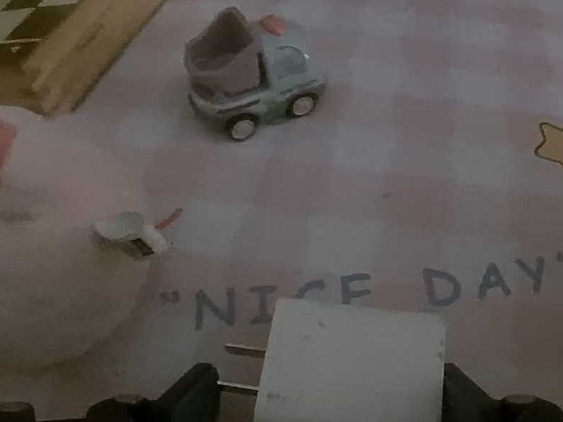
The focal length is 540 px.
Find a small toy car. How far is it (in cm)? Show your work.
Position in the image: (254, 73)
Opposite edges: (189, 92), (307, 45)
Apparent span = √((307 − 189)² + (92 − 45)²) = 127 px
Actual span ≈ 5.5 cm
Depth = focal length × actual span ÷ apparent span = 540 × 5.5 ÷ 127 = 23.4 cm
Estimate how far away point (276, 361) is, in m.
0.130
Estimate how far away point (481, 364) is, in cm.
17.1
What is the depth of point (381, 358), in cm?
13.1
